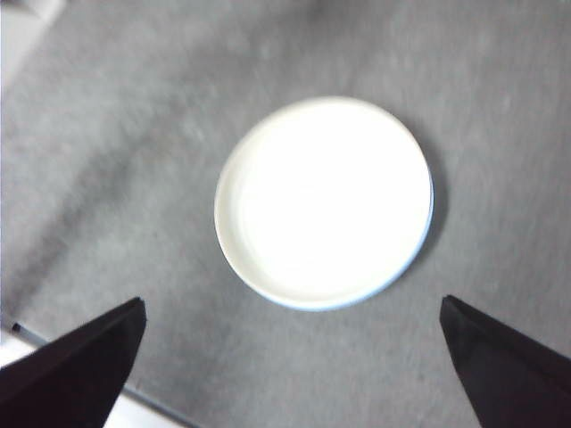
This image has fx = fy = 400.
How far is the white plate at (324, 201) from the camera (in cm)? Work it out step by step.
Real size ≈ 20.5 cm
Edge pixels: (221, 244), (425, 162)
Apparent size = √((425 - 221)² + (244 - 162)²) = 220 px
Depth = focal length · real size / apparent size = 400 · 20.5 / 220 = 37.3 cm
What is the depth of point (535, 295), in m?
0.302
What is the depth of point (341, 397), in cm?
32.7
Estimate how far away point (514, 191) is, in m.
0.337
